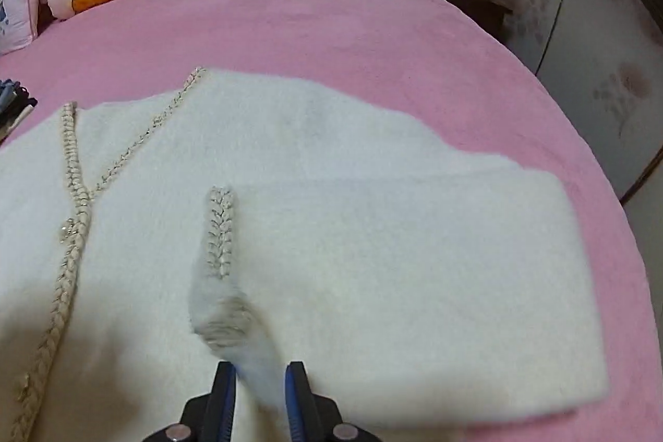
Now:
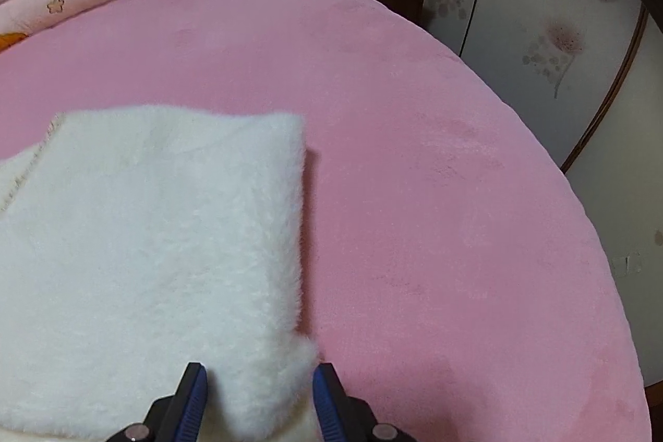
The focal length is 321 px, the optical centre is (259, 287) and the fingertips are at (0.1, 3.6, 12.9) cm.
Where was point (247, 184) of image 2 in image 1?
[397, 174]
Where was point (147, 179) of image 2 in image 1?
[308, 146]
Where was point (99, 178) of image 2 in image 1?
[256, 132]
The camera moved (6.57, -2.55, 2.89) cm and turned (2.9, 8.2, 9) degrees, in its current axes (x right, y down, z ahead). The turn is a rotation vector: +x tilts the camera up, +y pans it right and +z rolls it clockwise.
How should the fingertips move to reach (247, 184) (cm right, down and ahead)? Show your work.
Same point in image 1: (397, 174)
Lens distortion: too large to triangulate
Depth ≈ 16.8 cm
Right of the camera ≈ -0.7 cm
Down from the camera ≈ -5.6 cm
From the fingertips = (right, down, depth) - fingertips = (-0.7, -5.6, 16.8) - (0.1, 3.6, 12.9) = (-0.8, -9.2, 3.9) cm
Would closing now pinch that exact spot? no
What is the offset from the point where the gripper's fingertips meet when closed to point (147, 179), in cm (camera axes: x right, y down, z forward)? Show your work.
Same point in image 1: (308, 146)
Lens distortion: too large to triangulate
Depth ≈ 19.5 cm
Right of the camera ≈ -7.4 cm
Down from the camera ≈ -7.1 cm
From the fingertips = (right, down, depth) - fingertips = (-7.4, -7.1, 19.5) - (0.1, 3.6, 12.9) = (-7.5, -10.7, 6.6) cm
Would closing now pinch that exact spot? no
